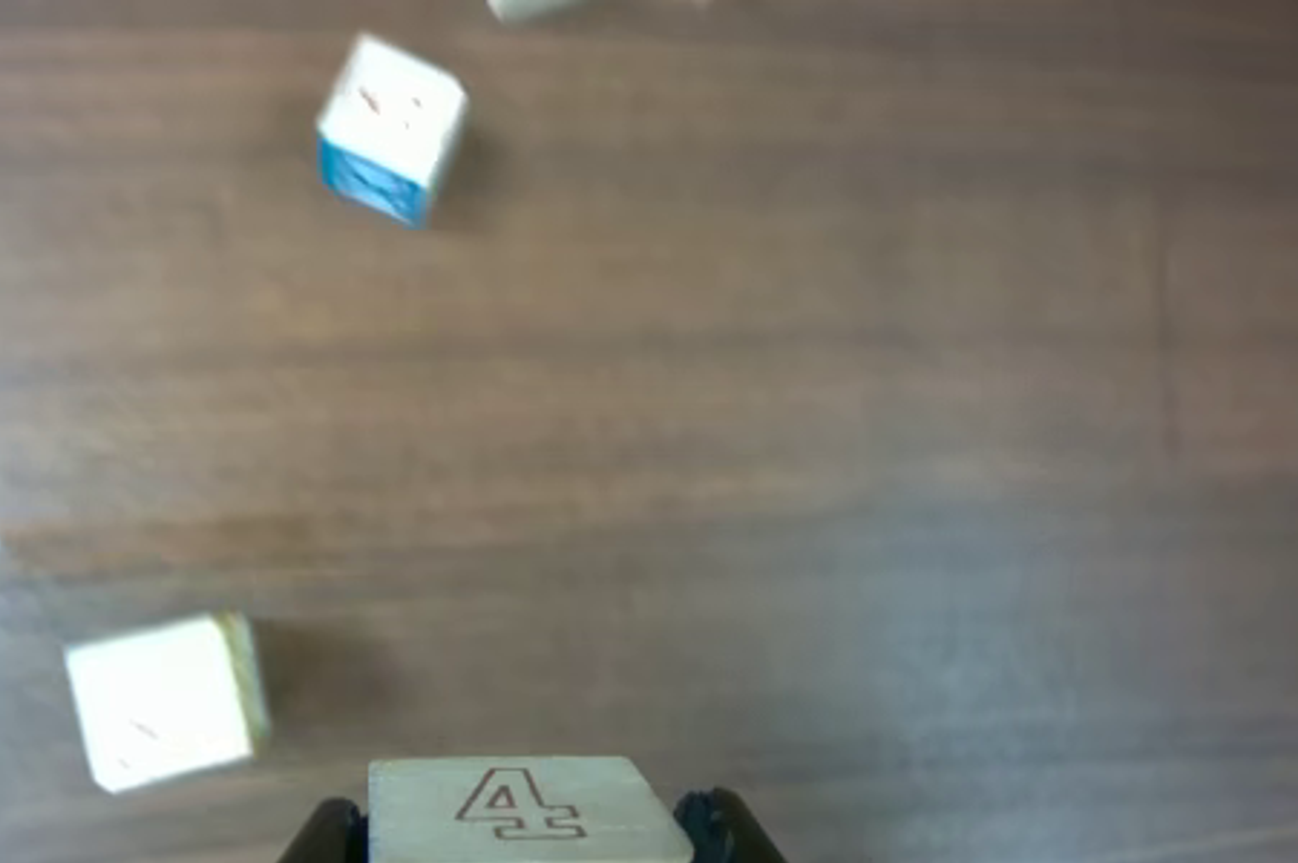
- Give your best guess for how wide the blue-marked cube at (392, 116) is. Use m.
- About 0.034 m
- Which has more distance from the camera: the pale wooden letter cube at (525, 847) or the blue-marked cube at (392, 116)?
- The blue-marked cube
